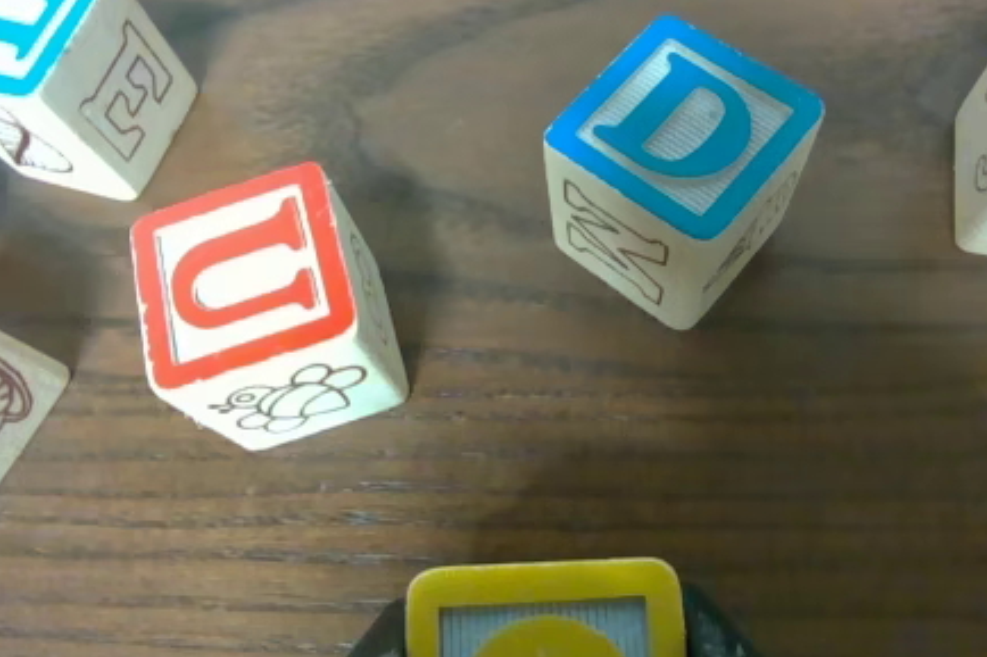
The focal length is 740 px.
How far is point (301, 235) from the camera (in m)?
0.105
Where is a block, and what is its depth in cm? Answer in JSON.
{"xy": [678, 146], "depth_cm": 10.4}
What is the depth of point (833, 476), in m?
0.116
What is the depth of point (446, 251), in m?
0.136
